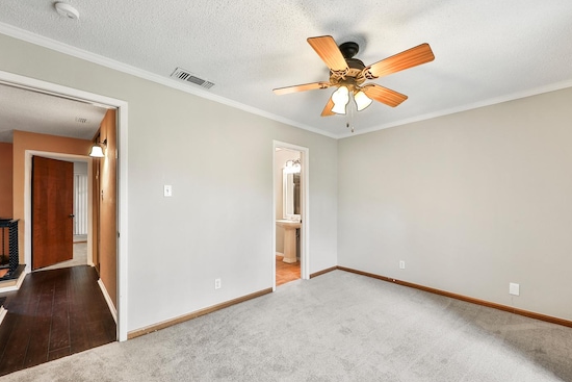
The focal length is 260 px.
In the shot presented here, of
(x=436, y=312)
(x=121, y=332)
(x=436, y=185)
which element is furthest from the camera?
(x=436, y=185)

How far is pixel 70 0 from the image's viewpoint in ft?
5.55

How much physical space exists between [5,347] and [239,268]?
7.00 ft

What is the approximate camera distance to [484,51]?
212 centimetres

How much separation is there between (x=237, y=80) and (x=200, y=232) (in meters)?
1.67

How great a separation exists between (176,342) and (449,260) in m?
3.36

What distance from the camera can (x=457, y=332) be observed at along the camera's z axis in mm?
2430

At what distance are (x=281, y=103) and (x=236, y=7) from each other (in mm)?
1570

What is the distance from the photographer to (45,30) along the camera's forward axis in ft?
6.52

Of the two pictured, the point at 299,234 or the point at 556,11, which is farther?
the point at 299,234

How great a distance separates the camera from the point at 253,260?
11.2 feet

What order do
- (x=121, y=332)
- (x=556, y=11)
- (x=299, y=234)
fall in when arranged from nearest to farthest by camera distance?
(x=556, y=11)
(x=121, y=332)
(x=299, y=234)

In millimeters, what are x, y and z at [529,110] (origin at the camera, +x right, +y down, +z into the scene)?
(2678, -872, 2824)

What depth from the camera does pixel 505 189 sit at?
2.95 m

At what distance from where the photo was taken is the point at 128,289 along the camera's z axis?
2.40m

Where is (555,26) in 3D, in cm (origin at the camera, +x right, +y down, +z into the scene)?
(188, -114, 181)

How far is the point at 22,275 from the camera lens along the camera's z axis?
413 cm

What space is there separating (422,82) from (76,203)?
9594mm

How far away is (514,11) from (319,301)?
316 cm

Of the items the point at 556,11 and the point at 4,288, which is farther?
the point at 4,288

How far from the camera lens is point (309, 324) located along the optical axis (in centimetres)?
265

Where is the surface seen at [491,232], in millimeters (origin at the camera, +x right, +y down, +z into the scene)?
(2467, 505, 3039)

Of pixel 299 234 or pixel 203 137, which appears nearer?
pixel 203 137
